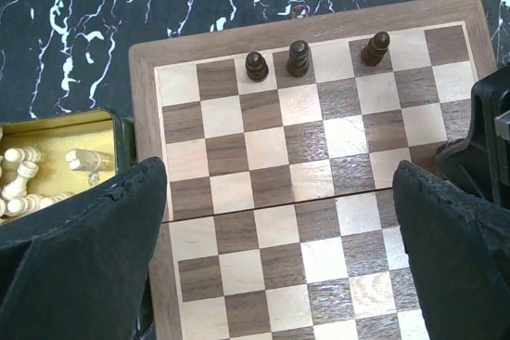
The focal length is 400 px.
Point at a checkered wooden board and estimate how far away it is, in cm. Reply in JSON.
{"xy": [279, 140], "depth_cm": 30.9}
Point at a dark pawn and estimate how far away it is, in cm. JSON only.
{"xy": [375, 49], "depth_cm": 28.7}
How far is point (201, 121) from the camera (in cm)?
31.2
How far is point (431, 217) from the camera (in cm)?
11.0
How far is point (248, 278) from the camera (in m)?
0.29
